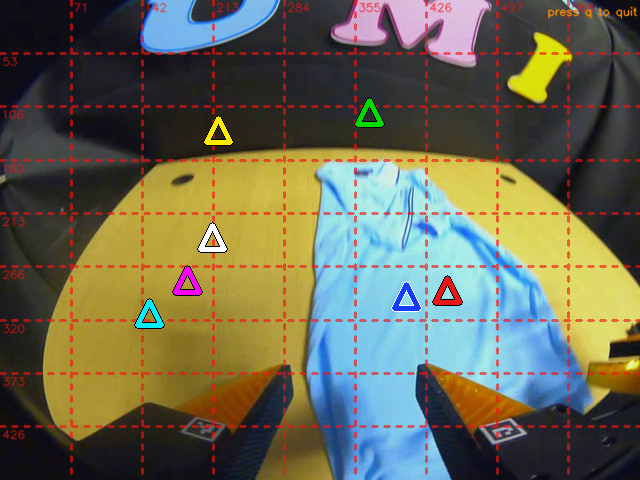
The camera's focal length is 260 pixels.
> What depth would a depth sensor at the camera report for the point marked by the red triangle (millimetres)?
275 mm
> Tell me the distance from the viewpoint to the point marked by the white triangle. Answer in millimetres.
354 mm
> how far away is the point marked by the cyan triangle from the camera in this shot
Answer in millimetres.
248 mm
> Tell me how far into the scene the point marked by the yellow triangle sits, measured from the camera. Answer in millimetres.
532 mm
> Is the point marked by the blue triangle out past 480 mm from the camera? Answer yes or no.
no
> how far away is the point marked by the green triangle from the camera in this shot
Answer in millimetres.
527 mm
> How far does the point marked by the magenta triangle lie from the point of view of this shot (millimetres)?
290 mm
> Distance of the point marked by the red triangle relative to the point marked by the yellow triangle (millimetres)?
587 mm
